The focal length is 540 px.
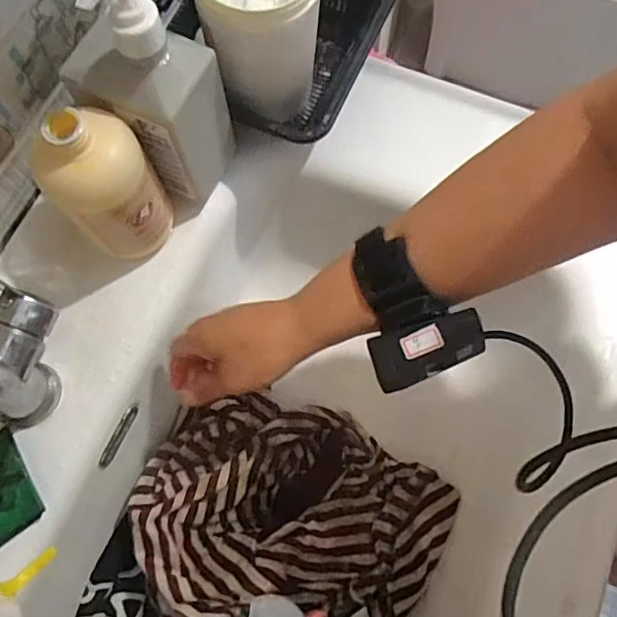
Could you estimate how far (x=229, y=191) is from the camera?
47.8 cm

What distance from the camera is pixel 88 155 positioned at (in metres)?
0.33

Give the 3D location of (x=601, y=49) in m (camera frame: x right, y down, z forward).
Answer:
(0.626, -0.553, 1.136)

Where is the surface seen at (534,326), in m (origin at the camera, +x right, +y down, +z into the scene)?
(0.187, 0.015, 0.449)

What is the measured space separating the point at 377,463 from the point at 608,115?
0.34 m

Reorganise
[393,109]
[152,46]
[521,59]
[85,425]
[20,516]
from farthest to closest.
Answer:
[521,59]
[393,109]
[85,425]
[20,516]
[152,46]

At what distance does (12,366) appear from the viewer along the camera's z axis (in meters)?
0.36

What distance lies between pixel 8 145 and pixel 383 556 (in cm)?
43.4

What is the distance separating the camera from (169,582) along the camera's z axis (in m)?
0.45

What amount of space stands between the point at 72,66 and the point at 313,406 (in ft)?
1.17

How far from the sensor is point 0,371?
1.162 feet

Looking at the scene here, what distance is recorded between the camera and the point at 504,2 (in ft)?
3.57

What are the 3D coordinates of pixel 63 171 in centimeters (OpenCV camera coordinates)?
(-15.2, -8.5, 33.1)

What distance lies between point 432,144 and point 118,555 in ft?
1.54

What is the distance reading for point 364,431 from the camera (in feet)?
1.76

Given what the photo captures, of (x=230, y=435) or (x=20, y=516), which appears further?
(x=230, y=435)

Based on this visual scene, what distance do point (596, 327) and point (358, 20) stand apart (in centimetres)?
33.7

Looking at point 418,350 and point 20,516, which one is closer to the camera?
point 418,350

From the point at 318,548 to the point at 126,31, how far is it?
16.20 inches

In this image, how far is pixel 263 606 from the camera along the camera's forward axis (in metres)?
0.33

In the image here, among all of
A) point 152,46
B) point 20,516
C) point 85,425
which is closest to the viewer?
point 152,46

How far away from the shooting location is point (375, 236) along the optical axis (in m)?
0.36

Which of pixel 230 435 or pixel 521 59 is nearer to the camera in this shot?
pixel 230 435
